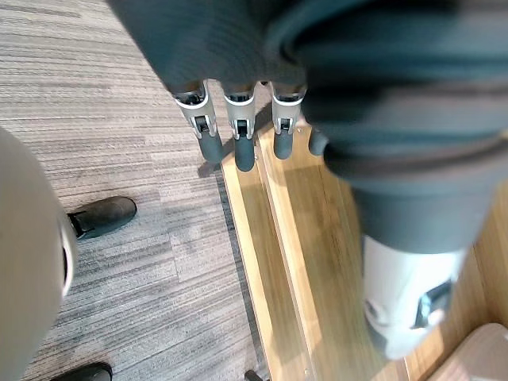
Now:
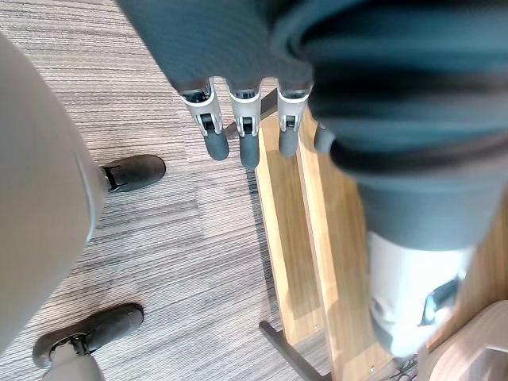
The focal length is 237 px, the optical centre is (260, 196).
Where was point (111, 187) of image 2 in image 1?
[77, 235]
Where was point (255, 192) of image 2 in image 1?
[233, 228]
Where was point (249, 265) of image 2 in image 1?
[230, 308]
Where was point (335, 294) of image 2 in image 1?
[318, 332]
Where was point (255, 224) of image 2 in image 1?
[235, 262]
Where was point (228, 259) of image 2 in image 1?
[207, 303]
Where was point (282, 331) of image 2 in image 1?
[269, 379]
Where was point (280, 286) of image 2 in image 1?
[263, 329]
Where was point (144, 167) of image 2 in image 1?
[112, 209]
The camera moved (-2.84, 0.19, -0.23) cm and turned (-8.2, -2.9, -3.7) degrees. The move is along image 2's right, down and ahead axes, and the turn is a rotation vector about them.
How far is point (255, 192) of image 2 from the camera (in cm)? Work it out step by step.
In image 1: (233, 228)
Lens distortion: small
Without the rotation = (233, 228) rotated by (8.2, 2.9, 3.7) degrees = (244, 192)
Shift in x = 244 - 255 = -11 px
Pixels from centre = 244 - 260 = -16 px
Depth = (focal length × move right - pixels from centre × move ahead) / shift = (237 × (-2.84) - (-16) × (-0.23)) / (-11) = (-673.08 - 3.68) / (-11) = -676.76 / (-11) = 61.5 cm
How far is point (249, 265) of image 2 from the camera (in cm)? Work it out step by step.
In image 1: (230, 308)
Lens distortion: small
Without the rotation = (230, 308) rotated by (8.2, 2.9, 3.7) degrees = (238, 267)
Shift in x = 238 - 249 = -11 px
Pixels from centre = 238 - 260 = -22 px
Depth = (focal length × move right - pixels from centre × move ahead) / shift = (237 × (-2.84) - (-22) × (-0.23)) / (-11) = (-673.08 - 5.06) / (-11) = -678.14 / (-11) = 61.6 cm
